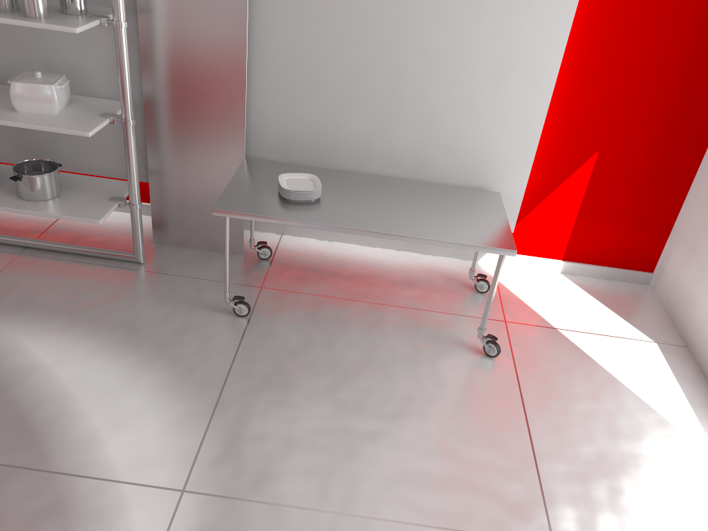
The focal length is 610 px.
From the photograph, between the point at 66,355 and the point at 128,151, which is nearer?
the point at 66,355

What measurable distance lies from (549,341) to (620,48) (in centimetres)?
174

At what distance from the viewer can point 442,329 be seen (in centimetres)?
359

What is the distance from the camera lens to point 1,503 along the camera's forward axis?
7.65 feet

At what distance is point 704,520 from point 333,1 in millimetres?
3036

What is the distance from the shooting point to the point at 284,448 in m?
2.71

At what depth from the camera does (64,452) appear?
8.41 feet

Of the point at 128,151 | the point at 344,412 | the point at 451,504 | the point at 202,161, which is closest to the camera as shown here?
the point at 451,504

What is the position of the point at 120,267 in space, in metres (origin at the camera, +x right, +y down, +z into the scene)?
(-1.43, 0.01, 3.76)

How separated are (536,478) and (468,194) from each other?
5.32 ft

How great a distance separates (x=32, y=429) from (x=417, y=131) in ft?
8.15

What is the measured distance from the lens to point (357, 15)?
328cm

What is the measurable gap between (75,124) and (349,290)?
1.80m

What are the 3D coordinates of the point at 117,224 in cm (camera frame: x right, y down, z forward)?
(-162, -28, 420)

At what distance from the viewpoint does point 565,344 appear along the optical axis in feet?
11.8

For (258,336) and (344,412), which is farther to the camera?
(258,336)

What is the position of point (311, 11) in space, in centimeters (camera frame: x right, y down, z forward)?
(-23, -136, 329)

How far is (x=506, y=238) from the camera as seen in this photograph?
3175 millimetres

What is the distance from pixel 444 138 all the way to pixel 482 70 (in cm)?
43

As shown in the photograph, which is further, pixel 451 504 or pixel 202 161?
pixel 202 161

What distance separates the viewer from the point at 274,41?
3382 millimetres

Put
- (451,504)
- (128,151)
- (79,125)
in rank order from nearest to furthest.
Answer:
(451,504) → (79,125) → (128,151)

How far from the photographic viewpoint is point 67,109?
337 cm
